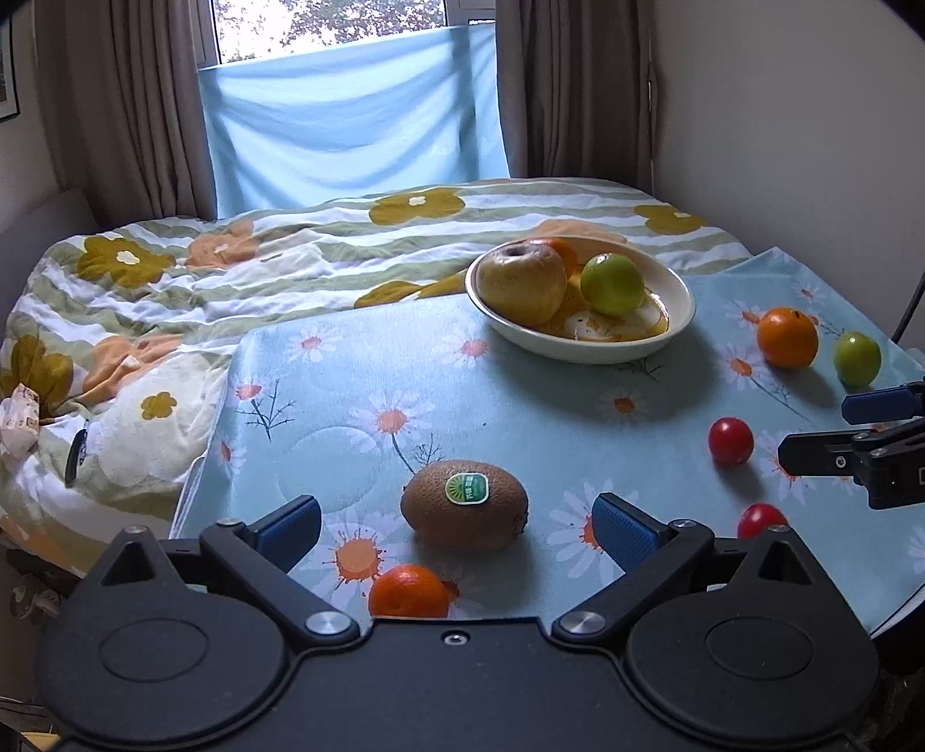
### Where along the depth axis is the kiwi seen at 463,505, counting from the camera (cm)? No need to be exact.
20 cm

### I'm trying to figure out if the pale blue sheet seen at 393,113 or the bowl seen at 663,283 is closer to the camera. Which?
The bowl

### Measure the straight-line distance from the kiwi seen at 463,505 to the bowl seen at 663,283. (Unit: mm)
303 mm

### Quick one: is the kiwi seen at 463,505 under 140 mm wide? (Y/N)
Y

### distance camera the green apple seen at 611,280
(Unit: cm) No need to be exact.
33 cm

